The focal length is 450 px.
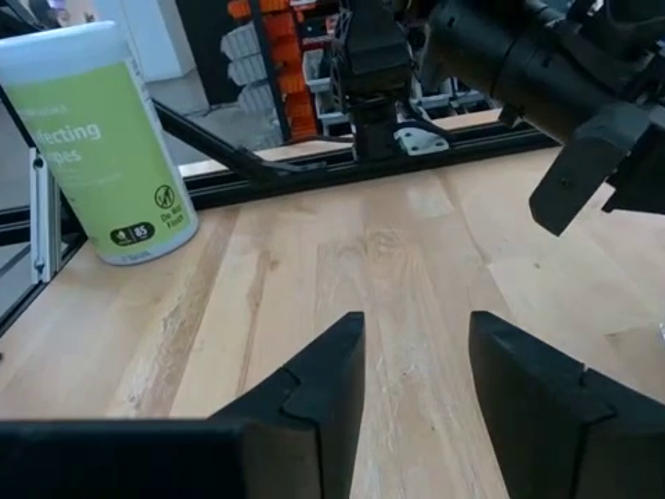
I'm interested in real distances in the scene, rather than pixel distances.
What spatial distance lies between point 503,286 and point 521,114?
0.475 ft

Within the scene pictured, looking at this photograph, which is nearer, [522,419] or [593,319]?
[522,419]

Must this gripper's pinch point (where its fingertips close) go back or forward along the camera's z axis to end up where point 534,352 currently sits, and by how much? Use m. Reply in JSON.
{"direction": "back", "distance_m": 0.030}

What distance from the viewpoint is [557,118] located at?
0.692 feet

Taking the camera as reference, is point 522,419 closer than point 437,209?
Yes

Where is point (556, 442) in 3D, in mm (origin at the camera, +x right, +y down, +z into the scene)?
(33, 28, 62)

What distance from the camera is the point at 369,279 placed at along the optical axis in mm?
373

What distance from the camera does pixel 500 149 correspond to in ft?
1.733

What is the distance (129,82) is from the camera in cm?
41.8

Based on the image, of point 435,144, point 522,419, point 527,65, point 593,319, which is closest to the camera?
point 522,419

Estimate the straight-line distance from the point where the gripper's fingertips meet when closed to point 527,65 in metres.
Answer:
0.164

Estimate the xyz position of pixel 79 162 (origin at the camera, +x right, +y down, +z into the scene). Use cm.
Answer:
(-22.5, -7.8, 42.1)

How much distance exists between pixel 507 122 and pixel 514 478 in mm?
219

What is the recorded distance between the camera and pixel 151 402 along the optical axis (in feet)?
1.005

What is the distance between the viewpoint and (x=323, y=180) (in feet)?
1.789

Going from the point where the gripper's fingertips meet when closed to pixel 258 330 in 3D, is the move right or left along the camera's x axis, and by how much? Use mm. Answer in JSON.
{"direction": "left", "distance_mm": 76}

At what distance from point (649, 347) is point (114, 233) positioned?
1.512 ft

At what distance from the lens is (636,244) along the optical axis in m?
0.337

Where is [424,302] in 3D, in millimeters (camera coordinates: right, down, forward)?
(70, 40, 333)

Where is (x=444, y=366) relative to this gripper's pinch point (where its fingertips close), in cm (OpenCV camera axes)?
(5.0, 5.5, 17.0)

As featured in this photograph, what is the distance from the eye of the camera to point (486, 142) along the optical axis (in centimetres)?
52.7

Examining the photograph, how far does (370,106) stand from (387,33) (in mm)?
80

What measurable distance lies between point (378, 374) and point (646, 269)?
0.215 m

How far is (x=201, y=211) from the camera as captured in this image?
22.24 inches

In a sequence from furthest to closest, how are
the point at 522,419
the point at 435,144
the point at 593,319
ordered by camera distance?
the point at 435,144 → the point at 593,319 → the point at 522,419

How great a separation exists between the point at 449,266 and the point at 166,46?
493.9 centimetres

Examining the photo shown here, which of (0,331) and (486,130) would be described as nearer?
(0,331)
